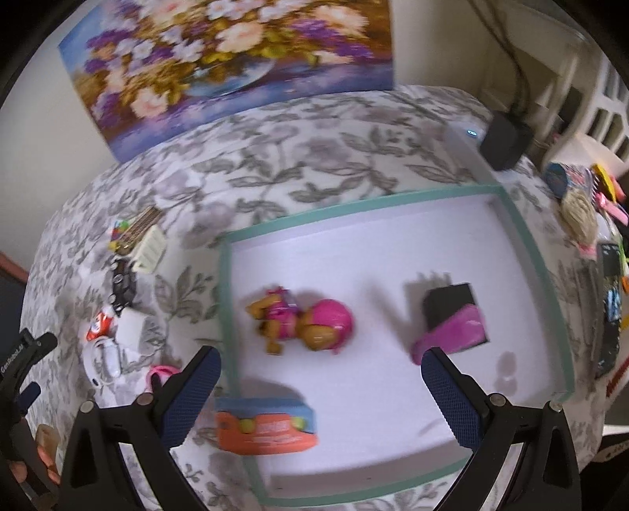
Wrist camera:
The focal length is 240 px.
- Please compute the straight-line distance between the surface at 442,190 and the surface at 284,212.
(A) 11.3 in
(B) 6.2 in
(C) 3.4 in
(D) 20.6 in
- B
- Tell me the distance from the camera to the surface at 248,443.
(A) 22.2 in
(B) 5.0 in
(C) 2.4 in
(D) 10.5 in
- B
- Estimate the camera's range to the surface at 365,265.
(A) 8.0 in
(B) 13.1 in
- A
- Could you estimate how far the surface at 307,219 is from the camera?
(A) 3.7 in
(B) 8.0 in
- B
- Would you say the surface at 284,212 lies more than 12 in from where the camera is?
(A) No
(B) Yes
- A
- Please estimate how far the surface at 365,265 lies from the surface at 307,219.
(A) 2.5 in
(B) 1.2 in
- A
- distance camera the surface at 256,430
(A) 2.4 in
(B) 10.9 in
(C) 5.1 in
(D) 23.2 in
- C
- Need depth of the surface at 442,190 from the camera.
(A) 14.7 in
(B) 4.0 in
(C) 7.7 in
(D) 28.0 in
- C
